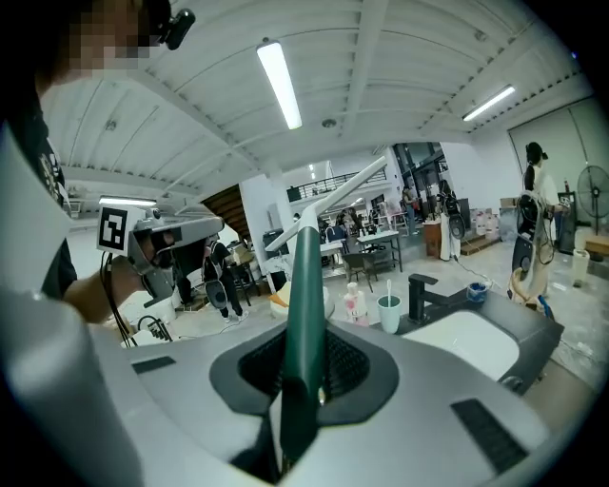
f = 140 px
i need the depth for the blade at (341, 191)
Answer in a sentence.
Relative to the camera, the blade at (341, 191) sits at a depth of 0.18 metres.

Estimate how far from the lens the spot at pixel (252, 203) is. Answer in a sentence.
The distance between the lens and the spot at pixel (252, 203) is 3.42 metres.

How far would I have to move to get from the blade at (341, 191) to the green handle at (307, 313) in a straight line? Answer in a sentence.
Measured in 3D, the distance from the blade at (341, 191) to the green handle at (307, 313) is 0.15 metres.

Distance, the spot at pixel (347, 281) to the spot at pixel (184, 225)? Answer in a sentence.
The distance separating the spot at pixel (347, 281) and the spot at pixel (184, 225) is roughly 2.75 metres.

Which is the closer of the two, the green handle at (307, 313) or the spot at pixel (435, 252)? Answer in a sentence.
Of the green handle at (307, 313) and the spot at pixel (435, 252), the one in front from the camera's view is the green handle at (307, 313).

